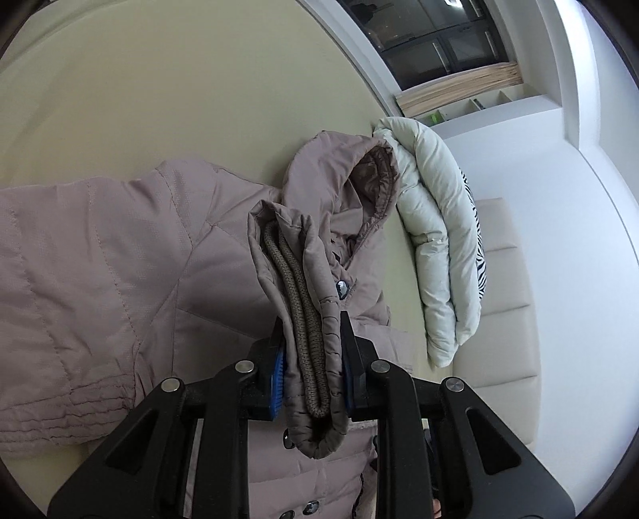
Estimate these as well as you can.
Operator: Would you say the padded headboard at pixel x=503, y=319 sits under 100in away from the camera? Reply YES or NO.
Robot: YES
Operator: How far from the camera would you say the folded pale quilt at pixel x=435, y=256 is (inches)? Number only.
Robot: 30.3
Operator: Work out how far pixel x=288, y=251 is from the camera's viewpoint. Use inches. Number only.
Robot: 4.3
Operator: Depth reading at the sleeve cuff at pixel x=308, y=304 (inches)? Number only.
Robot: 3.9
